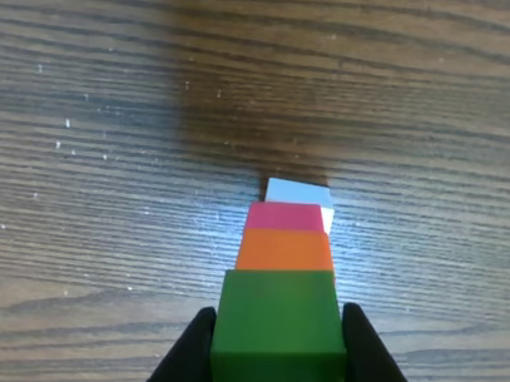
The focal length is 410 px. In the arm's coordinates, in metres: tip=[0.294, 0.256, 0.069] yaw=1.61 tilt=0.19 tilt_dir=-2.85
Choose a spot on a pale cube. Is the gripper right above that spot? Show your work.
Pale cube: at (297, 192)
Where the gripper would land: (270, 333)
Offset right in the picture ≈ 0.007 m
Offset up in the picture ≈ 0.013 m
Picture right, in the arm's axes = (cos(yaw), sin(yaw)) = (cos(1.61), sin(1.61)) = (-0.039, 0.999)
Picture up, in the arm's axes = (-sin(yaw), cos(yaw)) = (-0.999, -0.039)
Move = offset right × picture right + offset up × picture up = 0.007 × (-0.039, 0.999) + 0.013 × (-0.999, -0.039) = (-0.013, 0.006) m
Goal = tip + move = (0.294, 0.256) + (-0.013, 0.006) = (0.281, 0.262) m
Length of the move = √((-0.013)² + 0.006²) = 0.014 m
Lined up (within 0.02 m)? 0.014 < 0.02, so yes
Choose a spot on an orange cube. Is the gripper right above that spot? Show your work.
Orange cube: at (286, 249)
Where the gripper would land: (270, 333)
Offset right in the picture ≈ 0.003 m
Offset up in the picture ≈ 0.013 m
Picture right, in the arm's axes = (cos(yaw), sin(yaw)) = (cos(1.61), sin(1.61)) = (-0.039, 0.999)
Picture up, in the arm's axes = (-sin(yaw), cos(yaw)) = (-0.999, -0.039)
Move = offset right × picture right + offset up × picture up = 0.003 × (-0.039, 0.999) + 0.013 × (-0.999, -0.039) = (-0.013, 0.002) m
Goal = tip + move = (0.294, 0.256) + (-0.013, 0.002) = (0.281, 0.258) m
Length of the move = √((-0.013)² + 0.002²) = 0.013 m
Lined up (within 0.02 m)? 0.013 < 0.02, so yes
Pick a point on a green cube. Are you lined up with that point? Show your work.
Green cube: at (280, 361)
Where the gripper would land: (270, 333)
Offset right in the picture ≈ 0.002 m
Offset up in the picture ≈ 0.006 m, after correcting for the viewing angle (in raw pixels, the point is below the landing spot)
Picture right, in the arm's axes = (cos(yaw), sin(yaw)) = (cos(1.61), sin(1.61)) = (-0.039, 0.999)
Picture up, in the arm's axes = (-sin(yaw), cos(yaw)) = (-0.999, -0.039)
Move = offset right × picture right + offset up × picture up = 0.002 × (-0.039, 0.999) + 0.006 × (-0.999, -0.039) = (-0.006, 0.002) m
Goal = tip + move = (0.294, 0.256) + (-0.006, 0.002) = (0.288, 0.258) m
Length of the move = √((-0.006)² + 0.002²) = 0.006 m
Lined up (within 0.02 m)? 0.006 < 0.02, so yes
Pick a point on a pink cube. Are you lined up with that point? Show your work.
Pink cube: at (290, 216)
Where the gripper would land: (270, 333)
Offset right in the picture ≈ 0.004 m
Offset up in the picture ≈ 0.015 m
Picture right, in the arm's axes = (cos(yaw), sin(yaw)) = (cos(1.61), sin(1.61)) = (-0.039, 0.999)
Picture up, in the arm's axes = (-sin(yaw), cos(yaw)) = (-0.999, -0.039)
Move = offset right × picture right + offset up × picture up = 0.004 × (-0.039, 0.999) + 0.015 × (-0.999, -0.039) = (-0.015, 0.003) m
Goal = tip + move = (0.294, 0.256) + (-0.015, 0.003) = (0.279, 0.259) m
Length of the move = √((-0.015)² + 0.003²) = 0.015 m
Lined up (within 0.02 m)? 0.015 < 0.02, so yes
